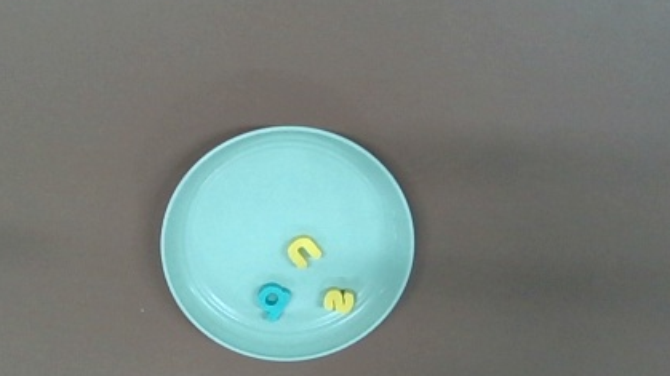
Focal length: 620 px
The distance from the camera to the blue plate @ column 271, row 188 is 19.2 inches.
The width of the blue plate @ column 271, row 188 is 7.7 inches.
